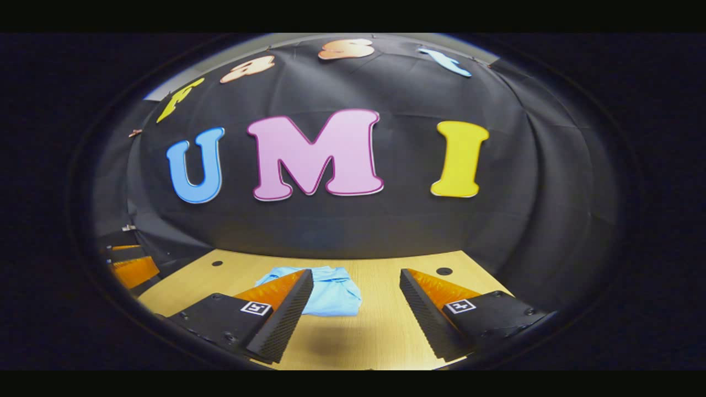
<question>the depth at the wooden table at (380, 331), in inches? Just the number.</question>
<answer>10.7</answer>
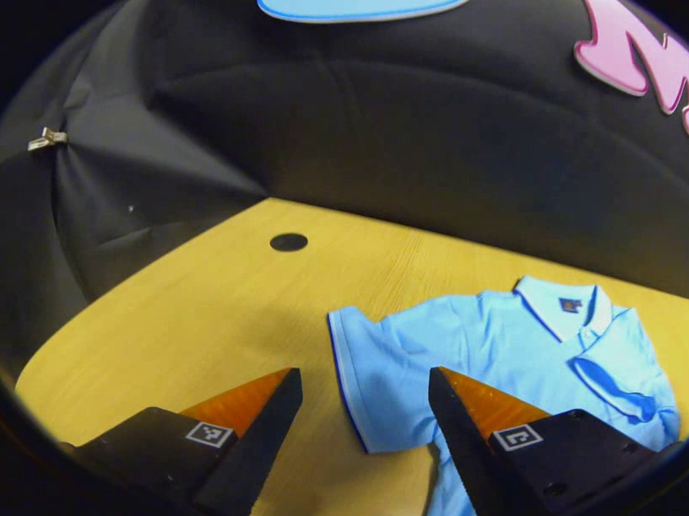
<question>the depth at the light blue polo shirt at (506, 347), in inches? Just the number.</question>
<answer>8.7</answer>
